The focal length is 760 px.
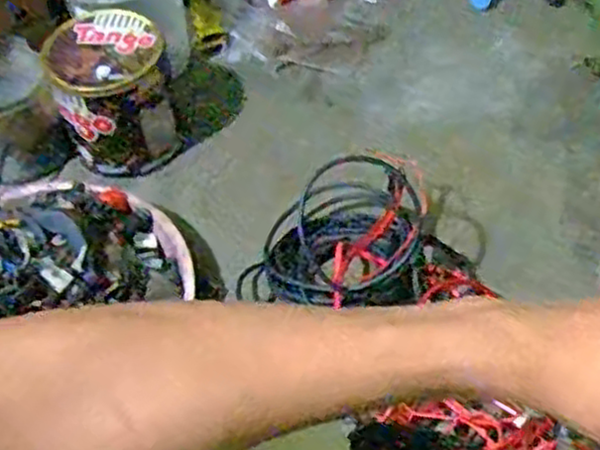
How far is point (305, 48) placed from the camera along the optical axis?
1.137 meters

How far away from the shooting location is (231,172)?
1090mm

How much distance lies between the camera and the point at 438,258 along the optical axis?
2.877 ft

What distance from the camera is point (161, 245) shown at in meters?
0.892

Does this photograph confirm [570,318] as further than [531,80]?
No

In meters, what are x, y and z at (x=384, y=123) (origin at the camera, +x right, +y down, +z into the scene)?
(0.124, -0.150, 1.122)

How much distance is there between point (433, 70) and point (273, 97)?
0.256m

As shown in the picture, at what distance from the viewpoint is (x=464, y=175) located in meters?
1.078

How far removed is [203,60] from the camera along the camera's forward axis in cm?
112.1

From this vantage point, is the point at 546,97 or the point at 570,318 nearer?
the point at 570,318

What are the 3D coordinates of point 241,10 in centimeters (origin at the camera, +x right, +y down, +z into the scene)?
(-8.8, -32.3, 115.2)

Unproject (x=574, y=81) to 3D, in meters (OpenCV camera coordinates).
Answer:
(0.404, -0.211, 1.119)

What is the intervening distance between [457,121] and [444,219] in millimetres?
263

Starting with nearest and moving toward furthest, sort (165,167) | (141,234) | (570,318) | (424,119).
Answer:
1. (570,318)
2. (141,234)
3. (165,167)
4. (424,119)

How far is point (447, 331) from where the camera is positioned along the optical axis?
29.6cm

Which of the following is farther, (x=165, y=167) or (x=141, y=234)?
(x=165, y=167)

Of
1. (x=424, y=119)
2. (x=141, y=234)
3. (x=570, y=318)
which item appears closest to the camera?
(x=570, y=318)

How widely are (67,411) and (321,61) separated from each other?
36.63 inches

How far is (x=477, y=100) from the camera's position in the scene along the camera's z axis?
1.132 m

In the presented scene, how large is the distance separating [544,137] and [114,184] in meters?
0.608

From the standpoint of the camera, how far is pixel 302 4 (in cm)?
115.8

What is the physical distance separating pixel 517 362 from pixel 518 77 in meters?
0.923

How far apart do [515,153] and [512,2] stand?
0.258m
